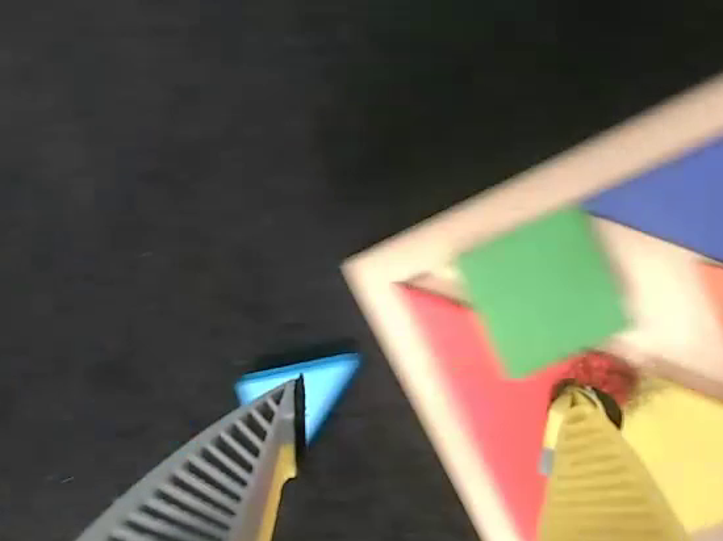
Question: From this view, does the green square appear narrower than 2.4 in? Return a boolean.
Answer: True

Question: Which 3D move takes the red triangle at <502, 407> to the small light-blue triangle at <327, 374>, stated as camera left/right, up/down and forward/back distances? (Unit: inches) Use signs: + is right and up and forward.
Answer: (-1.9, 0.3, 0.2)

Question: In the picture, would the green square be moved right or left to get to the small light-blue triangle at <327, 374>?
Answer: left

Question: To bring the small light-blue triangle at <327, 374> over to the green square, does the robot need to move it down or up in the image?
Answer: up

